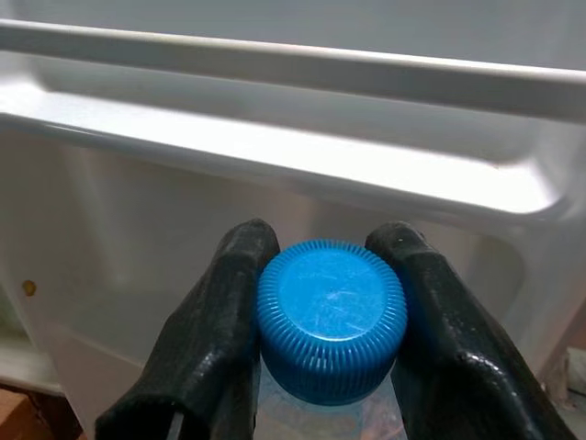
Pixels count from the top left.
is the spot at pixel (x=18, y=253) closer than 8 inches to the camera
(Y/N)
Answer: N
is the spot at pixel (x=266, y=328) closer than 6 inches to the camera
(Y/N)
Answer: Y
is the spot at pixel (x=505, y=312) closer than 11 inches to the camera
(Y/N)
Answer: Y
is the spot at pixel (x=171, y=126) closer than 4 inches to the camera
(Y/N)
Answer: N
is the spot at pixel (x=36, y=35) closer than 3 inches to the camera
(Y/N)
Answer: N
